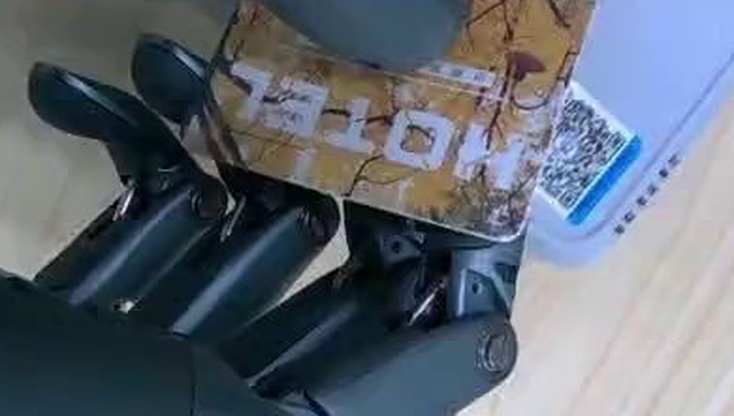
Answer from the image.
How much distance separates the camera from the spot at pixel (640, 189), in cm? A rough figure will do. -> 16 cm.
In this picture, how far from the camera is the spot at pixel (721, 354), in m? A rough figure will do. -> 0.20 m.
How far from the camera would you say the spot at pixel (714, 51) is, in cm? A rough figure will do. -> 16 cm.
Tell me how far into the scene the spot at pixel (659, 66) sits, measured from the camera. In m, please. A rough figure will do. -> 0.16 m.
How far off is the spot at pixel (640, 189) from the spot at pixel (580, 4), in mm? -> 53 mm.
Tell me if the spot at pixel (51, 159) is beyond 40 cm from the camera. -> No.
